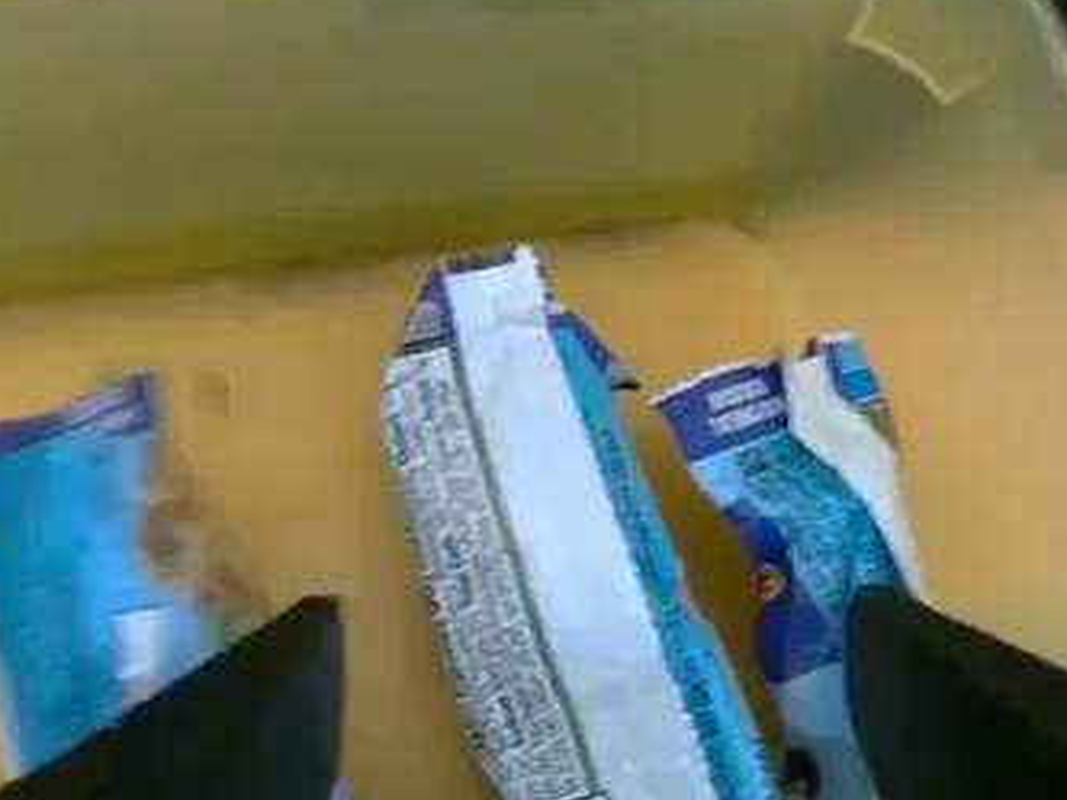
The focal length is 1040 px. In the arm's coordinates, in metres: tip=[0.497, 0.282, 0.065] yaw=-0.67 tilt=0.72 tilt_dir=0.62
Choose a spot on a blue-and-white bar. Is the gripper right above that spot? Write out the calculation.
Blue-and-white bar: at (547, 624)
Spot straight below the gripper: (511, 661)
Gap right in the picture ≈ 0.004 m
Gap up in the picture ≈ 0.005 m
Picture right, in the arm's axes = (cos(yaw), sin(yaw)) = (cos(-0.67), sin(-0.67)) = (0.784, -0.621)
Picture up, in the arm's axes = (-sin(yaw), cos(yaw)) = (0.621, 0.784)
Move = gap right * picture right + gap up * picture up = 0.004 * (0.784, -0.621) + 0.005 * (0.621, 0.784) = (0.006, 0.001) m
New position = tip + move = (0.497, 0.282) + (0.006, 0.001) = (0.503, 0.283) m
Length of the move = sqrt(0.006^2 + 0.001^2) = 0.006 m
Lined up (within 0.02 m)? 0.006 < 0.02, so yes
